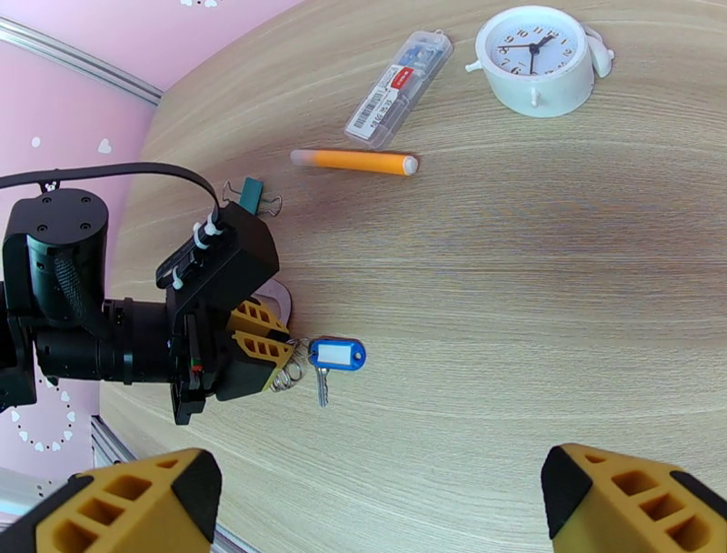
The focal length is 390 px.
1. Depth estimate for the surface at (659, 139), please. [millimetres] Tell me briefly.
The surface at (659, 139) has a depth from the camera of 186 mm.
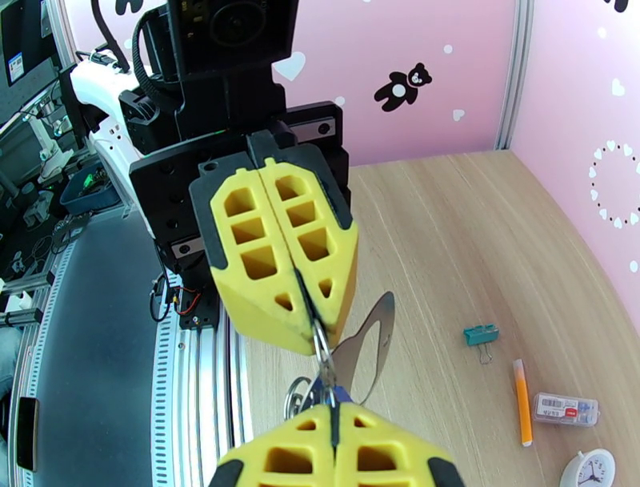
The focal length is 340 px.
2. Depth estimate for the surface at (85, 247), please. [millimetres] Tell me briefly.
The surface at (85, 247) has a depth from the camera of 664 mm.
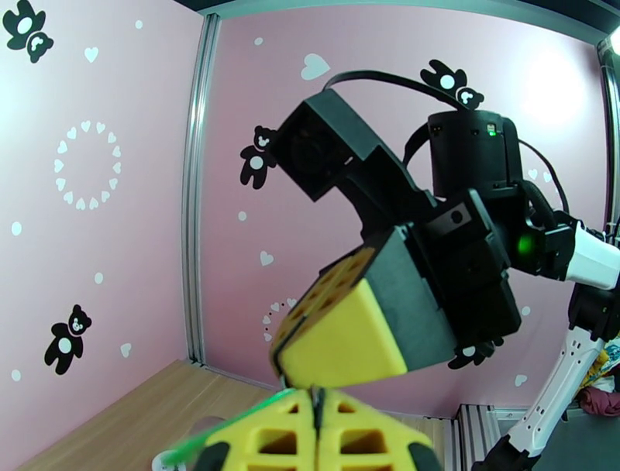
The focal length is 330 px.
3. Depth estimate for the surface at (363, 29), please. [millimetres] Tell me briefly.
The surface at (363, 29) has a depth from the camera of 615 mm.
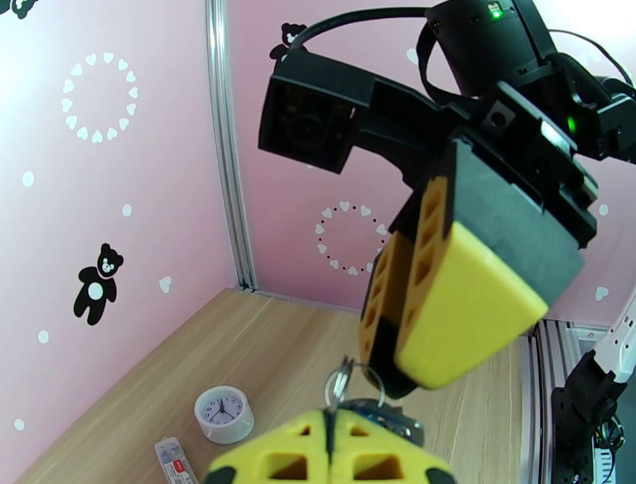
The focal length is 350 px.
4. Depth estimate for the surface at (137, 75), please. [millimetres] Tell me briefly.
The surface at (137, 75) has a depth from the camera of 547 mm.
